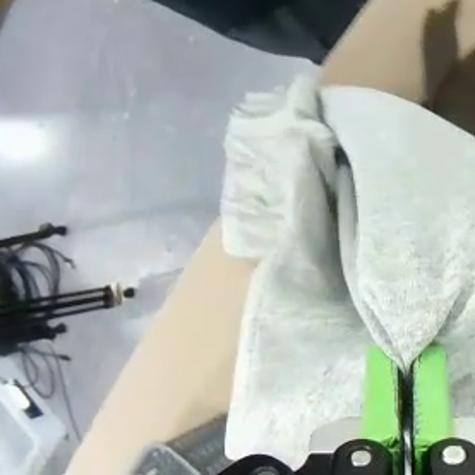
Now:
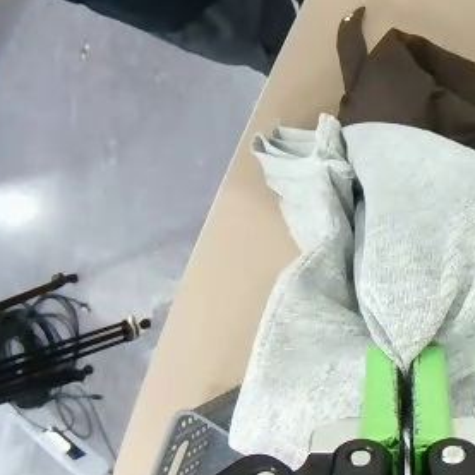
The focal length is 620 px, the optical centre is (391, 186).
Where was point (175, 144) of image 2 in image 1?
[196, 111]
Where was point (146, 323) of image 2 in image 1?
[130, 292]
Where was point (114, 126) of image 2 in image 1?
[134, 79]
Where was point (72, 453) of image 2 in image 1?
[30, 411]
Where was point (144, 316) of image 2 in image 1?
[130, 284]
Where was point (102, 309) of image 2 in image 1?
[86, 268]
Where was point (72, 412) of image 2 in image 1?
[37, 368]
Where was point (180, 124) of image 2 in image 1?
[205, 90]
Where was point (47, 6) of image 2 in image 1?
out of view
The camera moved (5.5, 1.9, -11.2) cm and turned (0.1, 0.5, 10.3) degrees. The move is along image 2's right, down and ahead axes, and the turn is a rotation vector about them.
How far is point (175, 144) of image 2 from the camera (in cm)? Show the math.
Same point in image 1: (196, 111)
Lens distortion: too large to triangulate
Estimated depth: about 166.4 cm
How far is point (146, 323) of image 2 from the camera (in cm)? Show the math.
Same point in image 1: (130, 292)
Lens distortion: too large to triangulate
Estimated depth: about 168.3 cm
